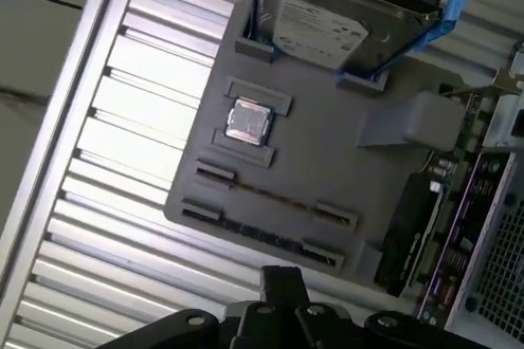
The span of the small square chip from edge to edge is 0.035 meters.
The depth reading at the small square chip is 0.356 meters.
